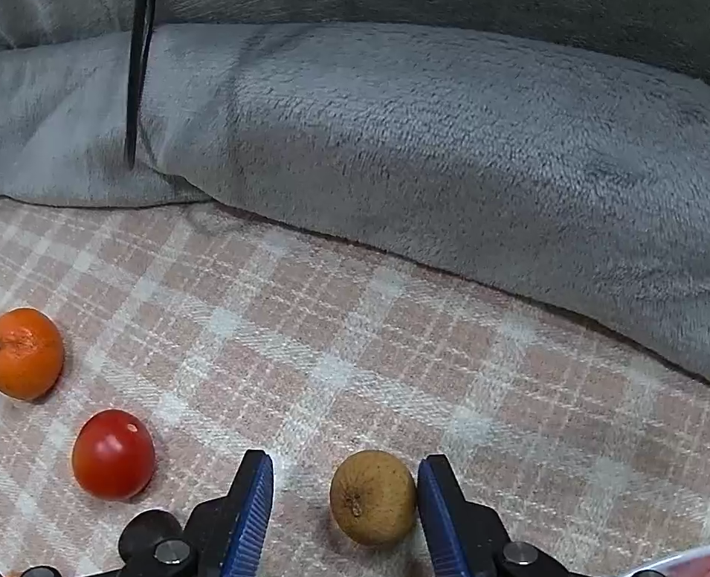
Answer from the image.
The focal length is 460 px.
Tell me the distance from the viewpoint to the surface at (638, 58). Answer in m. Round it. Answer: approx. 0.11m
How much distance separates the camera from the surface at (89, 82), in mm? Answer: approx. 190mm
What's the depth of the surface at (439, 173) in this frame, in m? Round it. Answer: approx. 0.13m
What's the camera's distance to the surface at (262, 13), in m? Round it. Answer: approx. 0.16m
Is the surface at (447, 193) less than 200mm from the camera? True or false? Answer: true
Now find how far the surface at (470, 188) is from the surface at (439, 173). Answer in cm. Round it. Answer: approx. 1cm
